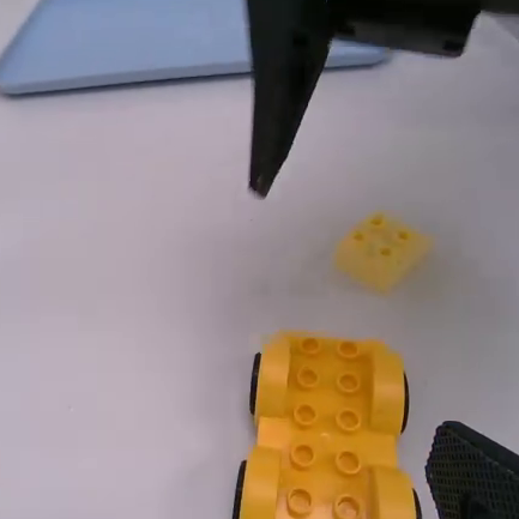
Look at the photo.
With a tolerance of 5 cm, is the gripper pointed at the small yellow brick located at (381, 251)? (yes/no) Answer: No.
Along the approach direction, how far is the small yellow brick located at (381, 251) past the fingertips? (Unit: cm) Answer: 15.2
